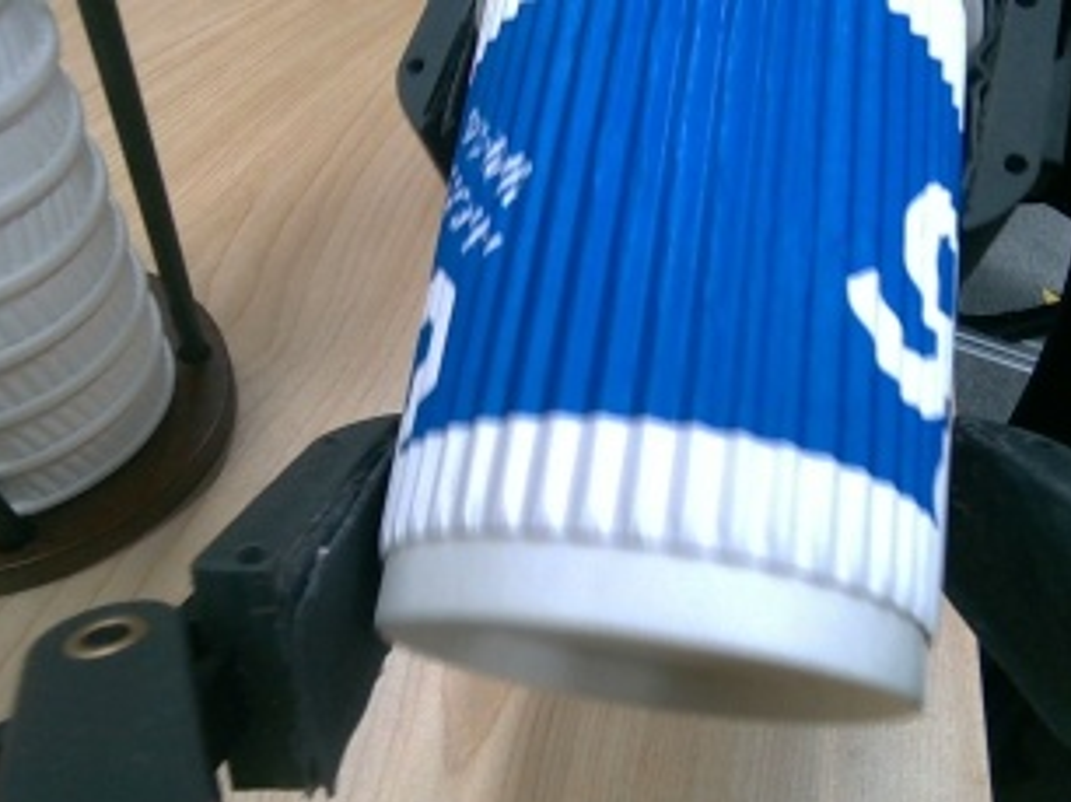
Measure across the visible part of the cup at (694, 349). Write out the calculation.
Actual size ≈ 4.9 cm
Endpoints: (422, 334), (949, 364)
Size in pixels = √((949 - 422)² + (364 - 334)²) = 528 px
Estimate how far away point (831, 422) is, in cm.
6.0
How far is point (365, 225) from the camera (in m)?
0.277
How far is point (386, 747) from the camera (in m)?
0.168
